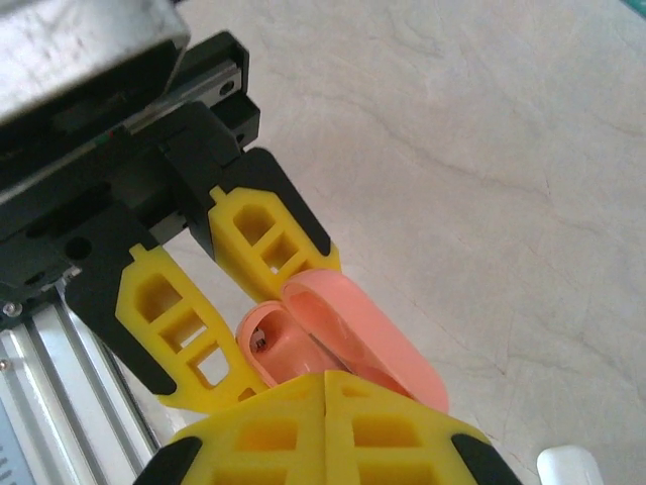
Input: How far is the salmon-pink charging case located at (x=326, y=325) from the fingertips, broken down into sideways, up-down and forward-back, in cm? Digits only. Positive means right and up and forward.
Output: 0.1, 0.2, 2.2
